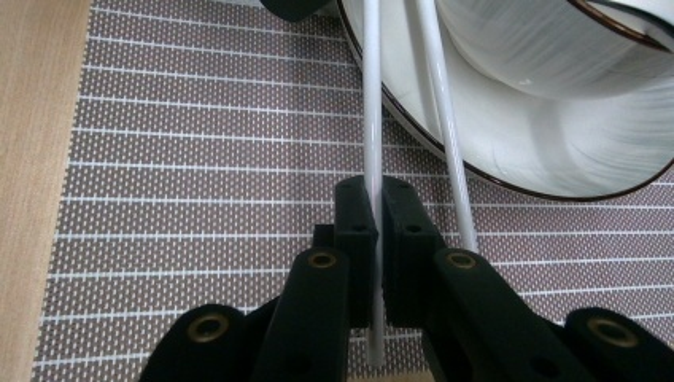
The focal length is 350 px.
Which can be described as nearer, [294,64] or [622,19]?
[622,19]

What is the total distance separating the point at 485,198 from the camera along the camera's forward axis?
15.4 cm

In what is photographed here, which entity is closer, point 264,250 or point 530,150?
point 264,250

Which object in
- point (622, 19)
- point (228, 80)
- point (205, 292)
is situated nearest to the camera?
point (622, 19)

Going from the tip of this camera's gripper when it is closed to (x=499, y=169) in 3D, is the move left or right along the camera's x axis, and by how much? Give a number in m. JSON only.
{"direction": "right", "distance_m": 0.059}

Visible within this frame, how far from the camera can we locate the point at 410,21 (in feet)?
0.497

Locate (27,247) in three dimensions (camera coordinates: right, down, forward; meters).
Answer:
(-0.100, 0.019, 0.111)

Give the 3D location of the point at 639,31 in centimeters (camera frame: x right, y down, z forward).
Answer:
(8.0, -4.2, 9.1)

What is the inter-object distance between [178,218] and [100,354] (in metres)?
0.048

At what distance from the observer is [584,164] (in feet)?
0.499

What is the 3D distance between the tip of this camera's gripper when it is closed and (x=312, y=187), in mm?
32

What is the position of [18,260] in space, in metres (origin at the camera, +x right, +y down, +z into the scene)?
(-0.102, 0.022, 0.110)

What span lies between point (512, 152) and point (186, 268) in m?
0.141

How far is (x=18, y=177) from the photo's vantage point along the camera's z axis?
11.6cm

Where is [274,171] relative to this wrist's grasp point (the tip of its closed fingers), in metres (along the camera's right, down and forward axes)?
(-0.033, -0.014, 0.023)

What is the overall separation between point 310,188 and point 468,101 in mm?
82

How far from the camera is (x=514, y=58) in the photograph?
114 millimetres

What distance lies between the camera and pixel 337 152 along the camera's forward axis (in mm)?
143

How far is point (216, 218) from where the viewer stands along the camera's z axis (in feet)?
0.414

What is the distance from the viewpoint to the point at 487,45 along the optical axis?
0.117 metres

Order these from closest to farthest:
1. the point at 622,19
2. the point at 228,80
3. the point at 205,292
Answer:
the point at 622,19, the point at 205,292, the point at 228,80

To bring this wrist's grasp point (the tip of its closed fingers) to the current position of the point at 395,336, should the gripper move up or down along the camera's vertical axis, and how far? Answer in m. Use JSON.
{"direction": "down", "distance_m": 0.047}

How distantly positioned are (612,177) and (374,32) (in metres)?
0.116

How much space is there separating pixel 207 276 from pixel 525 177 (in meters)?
0.128

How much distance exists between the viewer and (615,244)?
0.535ft

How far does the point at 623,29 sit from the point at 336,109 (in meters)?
0.096

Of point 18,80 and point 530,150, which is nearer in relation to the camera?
point 18,80
